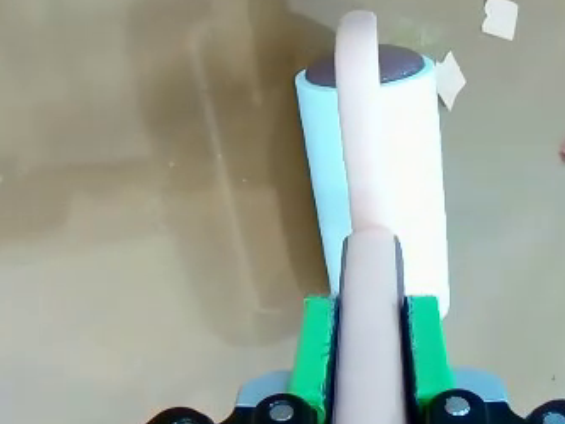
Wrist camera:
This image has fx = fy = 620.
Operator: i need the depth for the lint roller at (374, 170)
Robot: ~15.3 cm.
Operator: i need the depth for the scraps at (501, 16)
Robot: ~27.3 cm.
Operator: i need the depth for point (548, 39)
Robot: ~30.4 cm.
